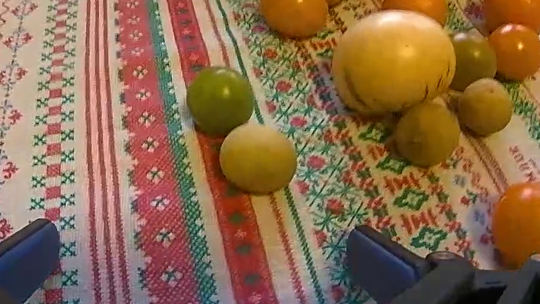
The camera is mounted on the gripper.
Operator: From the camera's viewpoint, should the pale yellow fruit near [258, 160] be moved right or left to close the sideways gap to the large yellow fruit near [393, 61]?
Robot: right
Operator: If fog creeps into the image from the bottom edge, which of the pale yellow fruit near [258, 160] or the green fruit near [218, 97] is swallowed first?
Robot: the pale yellow fruit
